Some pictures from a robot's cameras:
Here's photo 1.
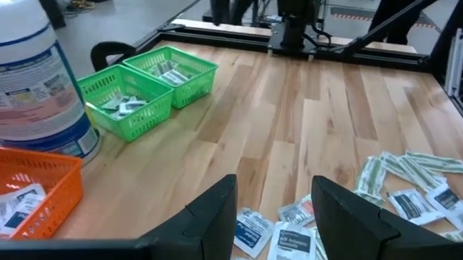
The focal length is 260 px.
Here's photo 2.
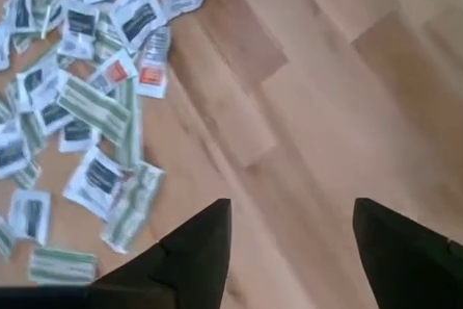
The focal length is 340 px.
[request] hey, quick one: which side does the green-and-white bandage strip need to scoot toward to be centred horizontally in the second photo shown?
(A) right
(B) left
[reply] (A)
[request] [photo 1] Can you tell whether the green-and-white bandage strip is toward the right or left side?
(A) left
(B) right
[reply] (B)
